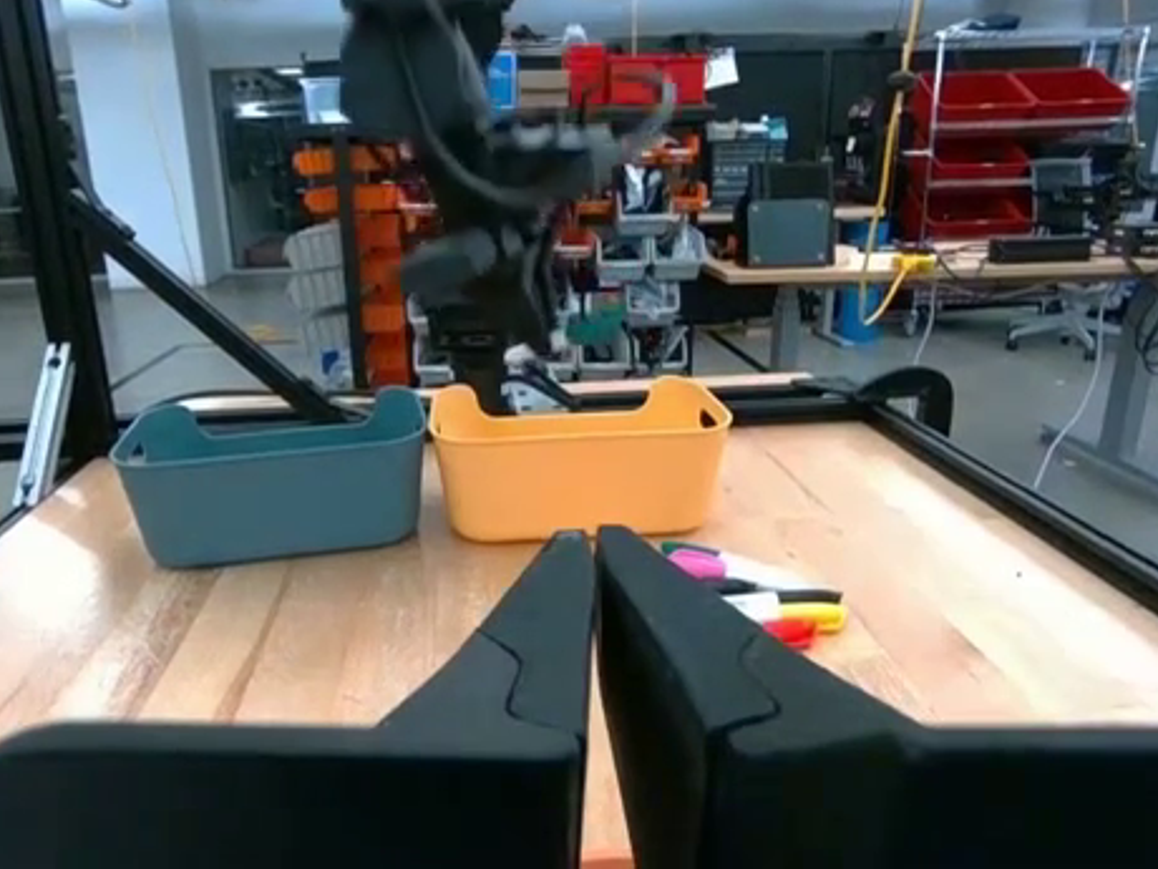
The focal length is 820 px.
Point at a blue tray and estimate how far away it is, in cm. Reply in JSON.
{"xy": [252, 494], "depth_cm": 51.7}
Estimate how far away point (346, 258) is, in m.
2.752
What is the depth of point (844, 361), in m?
3.418
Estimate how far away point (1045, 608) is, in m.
0.452
